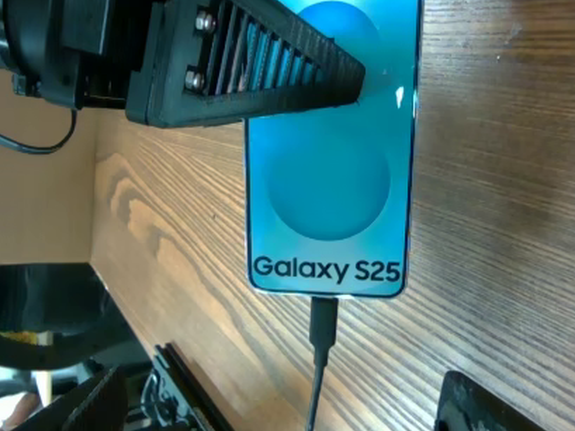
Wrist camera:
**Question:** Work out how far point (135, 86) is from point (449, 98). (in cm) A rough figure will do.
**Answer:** roughly 16 centimetres

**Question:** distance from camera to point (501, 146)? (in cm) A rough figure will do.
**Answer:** About 22 centimetres from the camera.

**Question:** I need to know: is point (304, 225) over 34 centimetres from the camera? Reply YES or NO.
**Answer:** NO

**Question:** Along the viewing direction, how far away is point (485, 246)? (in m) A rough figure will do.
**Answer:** Somewhere near 0.22 metres.

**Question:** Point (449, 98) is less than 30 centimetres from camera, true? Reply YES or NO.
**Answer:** YES

